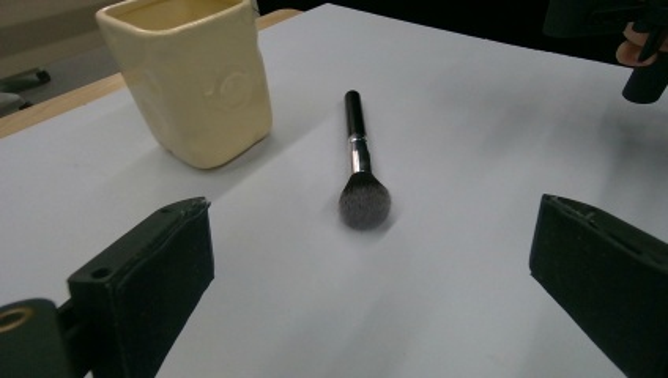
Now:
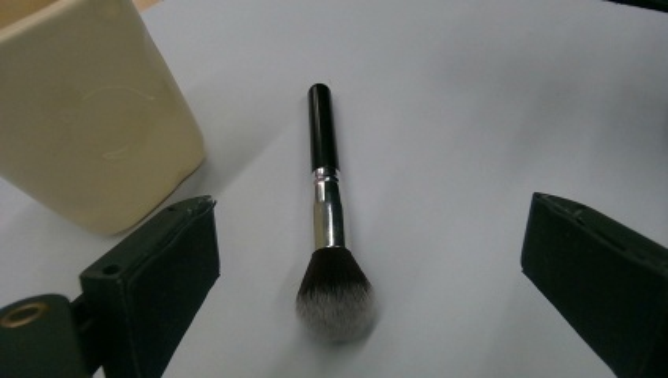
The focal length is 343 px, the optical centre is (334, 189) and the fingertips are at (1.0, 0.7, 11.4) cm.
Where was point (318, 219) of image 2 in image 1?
[353, 159]
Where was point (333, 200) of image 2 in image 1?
[362, 149]
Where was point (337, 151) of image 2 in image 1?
[365, 128]
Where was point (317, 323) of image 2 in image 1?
[354, 207]
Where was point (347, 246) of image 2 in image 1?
[373, 175]
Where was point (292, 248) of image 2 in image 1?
[333, 181]
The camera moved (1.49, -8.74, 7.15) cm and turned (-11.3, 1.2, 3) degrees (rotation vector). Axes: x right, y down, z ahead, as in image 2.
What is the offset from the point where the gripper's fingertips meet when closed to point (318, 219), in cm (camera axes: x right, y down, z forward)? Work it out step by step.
In image 1: (353, 159)
Lens distortion: small
With the camera's turn undone = (353, 159) rotated by (11.3, -1.2, -3) degrees = (343, 88)
Shift in y = 88 − 219 = -131 px
Pixels from centre = 88 − 189 = -101 px
Depth = (focal length × move down − pixels from centre × move ahead) / shift = (343 × (-8.74) − (-101) × 7.15) / (-131) = (-2997.82 − (-722.15)) / (-131) = -2275.67 / (-131) = 17.4 cm
Right of the camera = (x − centre x) × depth / focal length = (318 − 334) × 17.4 / 343 = -0.8 cm
Down from the camera = (y − centre y) × depth / focal length = (219 − 189) × 17.4 / 343 = 1.5 cm
Offset = (right, down, depth) − fingertips = (-0.8, 1.5, 17.4) − (1.0, 0.7, 11.4) = (-1.8, 0.8, 6.0) cm
Between the fingers? no
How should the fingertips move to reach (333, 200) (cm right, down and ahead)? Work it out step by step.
In image 1: (362, 149)
Lens distortion: small
With the camera's turn undone = (362, 149) rotated by (11.3, -1.2, -3) degrees = (352, 77)
Shift in y = 77 − 200 = -123 px
Pixels from centre = 77 − 189 = -112 px
Depth = (focal length × move down − pixels from centre × move ahead) / shift = (343 × (-8.74) − (-112) × 7.15) / (-123) = (-2997.82 − (-800.8)) / (-123) = -2197.02 / (-123) = 17.9 cm
Right of the camera = (x − centre x) × depth / focal length = (333 − 334) × 17.9 / 343 = -0.1 cm
Down from the camera = (y − centre y) × depth / focal length = (200 − 189) × 17.9 / 343 = 0.6 cm
Offset = (right, down, depth) − fingertips = (-0.1, 0.6, 17.9) − (1.0, 0.7, 11.4) = (-1.1, -0.1, 6.5) cm
Between the fingers? no
